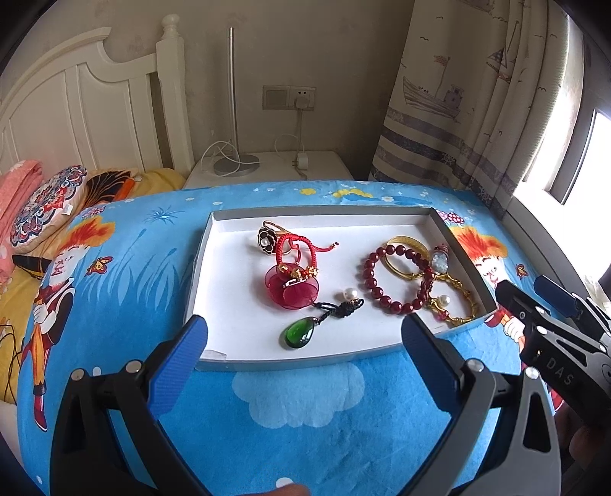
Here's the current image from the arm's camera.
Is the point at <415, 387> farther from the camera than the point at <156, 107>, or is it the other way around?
the point at <156, 107>
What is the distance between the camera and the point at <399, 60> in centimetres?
57.5 cm
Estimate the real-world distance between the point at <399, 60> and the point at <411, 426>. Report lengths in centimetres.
96.1 cm
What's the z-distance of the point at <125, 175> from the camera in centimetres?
58.4 cm
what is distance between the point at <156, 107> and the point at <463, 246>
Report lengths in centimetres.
91.3 cm
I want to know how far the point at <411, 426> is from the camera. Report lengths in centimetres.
13.4 cm
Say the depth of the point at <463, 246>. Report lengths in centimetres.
28.0 cm
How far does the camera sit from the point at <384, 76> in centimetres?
62.5 cm
